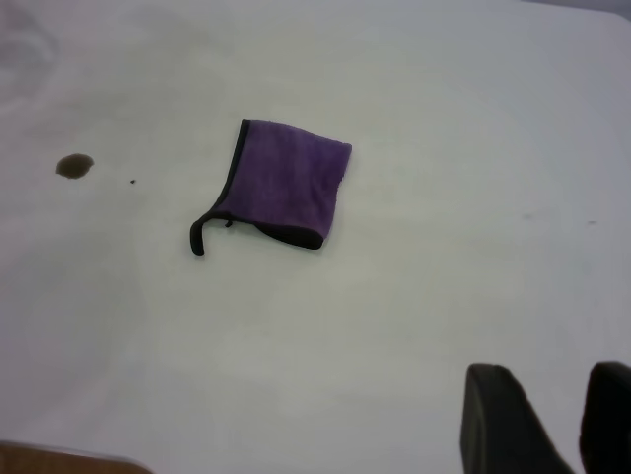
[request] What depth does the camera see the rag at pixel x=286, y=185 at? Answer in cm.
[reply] It's about 56.7 cm away.
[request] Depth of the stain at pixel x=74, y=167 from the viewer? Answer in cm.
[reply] The camera is 57.9 cm from the stain at pixel x=74, y=167.
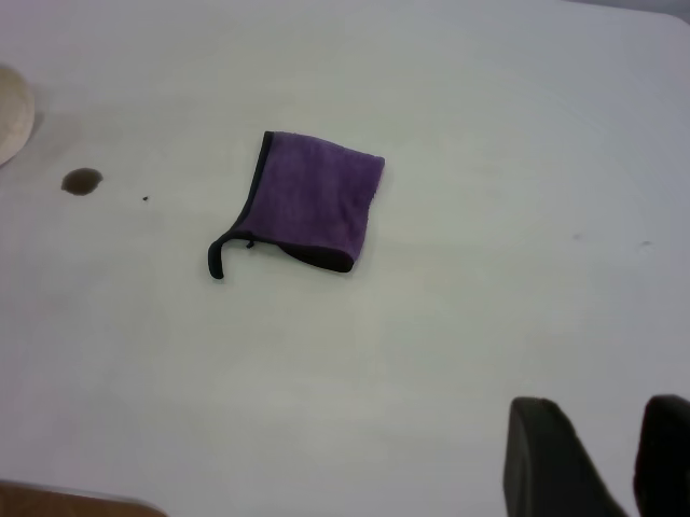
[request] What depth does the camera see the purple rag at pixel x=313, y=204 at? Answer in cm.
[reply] It's about 56.6 cm away.
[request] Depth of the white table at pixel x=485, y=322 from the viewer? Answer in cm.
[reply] The camera is 52.3 cm from the white table at pixel x=485, y=322.
